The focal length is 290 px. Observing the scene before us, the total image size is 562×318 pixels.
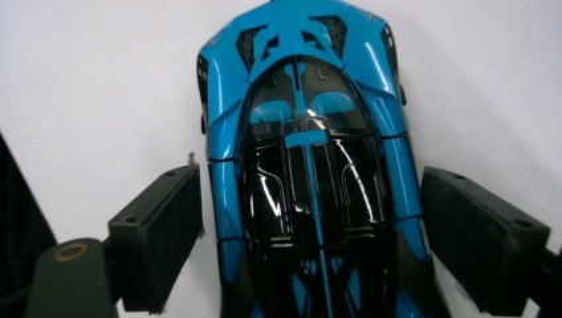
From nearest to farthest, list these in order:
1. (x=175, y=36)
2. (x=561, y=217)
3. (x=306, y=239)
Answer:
(x=306, y=239), (x=561, y=217), (x=175, y=36)

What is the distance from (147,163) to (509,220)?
11.8 cm

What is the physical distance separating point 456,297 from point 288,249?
0.06 metres

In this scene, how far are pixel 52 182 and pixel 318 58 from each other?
12.0 cm

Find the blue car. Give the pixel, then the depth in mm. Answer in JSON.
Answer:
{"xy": [312, 174], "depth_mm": 72}

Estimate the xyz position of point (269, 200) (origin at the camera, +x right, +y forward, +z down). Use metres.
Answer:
(-0.003, 0.073, 0.011)

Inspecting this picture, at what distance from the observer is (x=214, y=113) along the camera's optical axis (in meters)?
0.08

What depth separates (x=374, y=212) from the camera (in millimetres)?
71

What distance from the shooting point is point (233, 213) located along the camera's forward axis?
0.07m

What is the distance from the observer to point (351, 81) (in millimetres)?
79

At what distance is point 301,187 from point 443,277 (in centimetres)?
5.7

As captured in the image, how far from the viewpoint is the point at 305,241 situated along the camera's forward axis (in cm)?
7.0

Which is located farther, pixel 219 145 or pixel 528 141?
pixel 528 141

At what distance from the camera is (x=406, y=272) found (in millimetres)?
71

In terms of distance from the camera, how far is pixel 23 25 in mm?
135

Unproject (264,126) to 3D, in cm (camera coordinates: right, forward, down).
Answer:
(-0.4, 7.6, -0.9)

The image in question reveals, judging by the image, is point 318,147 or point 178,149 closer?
point 318,147

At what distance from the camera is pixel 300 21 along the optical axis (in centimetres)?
9.9
